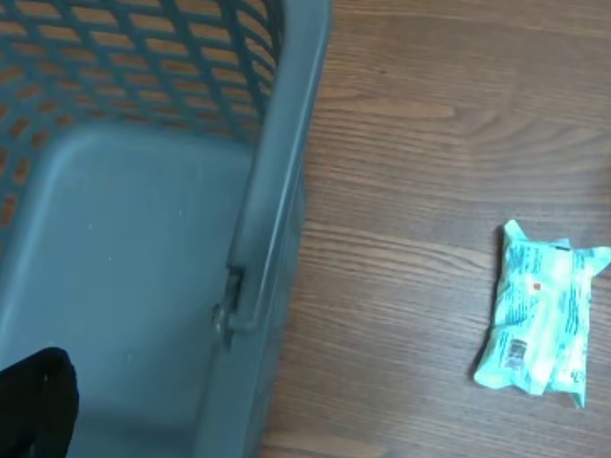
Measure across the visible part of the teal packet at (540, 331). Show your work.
Actual span ≈ 11.5 cm
Endpoints: (528, 393), (559, 240)
Apparent span = sqrt((559 - 528)^2 + (393 - 240)^2) = 156 px
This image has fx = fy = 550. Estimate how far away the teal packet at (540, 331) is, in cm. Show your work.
Distance from the camera = focal length * actual span / apparent span = 550 * 11.5 / 156 = 40.5 cm
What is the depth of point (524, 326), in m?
0.405
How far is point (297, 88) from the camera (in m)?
0.190
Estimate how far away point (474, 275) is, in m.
0.444
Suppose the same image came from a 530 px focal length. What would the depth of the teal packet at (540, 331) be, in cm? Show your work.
Distance from the camera = focal length * actual span / apparent span = 530 * 11.5 / 156 = 39.1 cm
